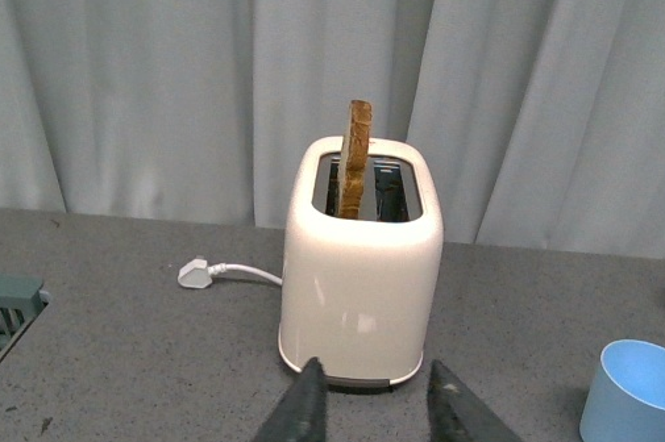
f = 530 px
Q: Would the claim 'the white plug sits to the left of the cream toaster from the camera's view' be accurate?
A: yes
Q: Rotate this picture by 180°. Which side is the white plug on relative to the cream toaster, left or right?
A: right
